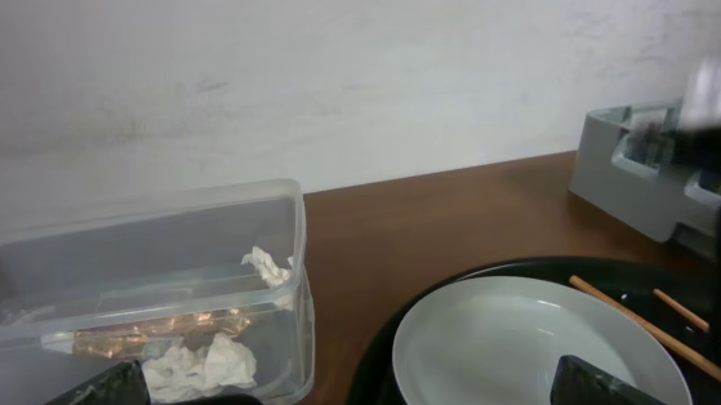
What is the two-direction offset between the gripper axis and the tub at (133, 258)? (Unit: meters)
0.224 meters to the left and 0.139 meters down
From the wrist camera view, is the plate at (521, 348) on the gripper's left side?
no
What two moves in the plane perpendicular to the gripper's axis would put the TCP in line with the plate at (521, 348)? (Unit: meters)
0.132 meters to the right and 0.152 meters down
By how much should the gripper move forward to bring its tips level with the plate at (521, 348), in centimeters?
approximately 18.2 centimeters
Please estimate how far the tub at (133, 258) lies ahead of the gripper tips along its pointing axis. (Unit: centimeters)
approximately 30.0 centimeters
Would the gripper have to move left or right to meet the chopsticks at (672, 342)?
right
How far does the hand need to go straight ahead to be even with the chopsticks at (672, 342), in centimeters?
approximately 17.3 centimeters
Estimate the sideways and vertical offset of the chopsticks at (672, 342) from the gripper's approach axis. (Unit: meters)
0.240 meters to the right and 0.138 meters down
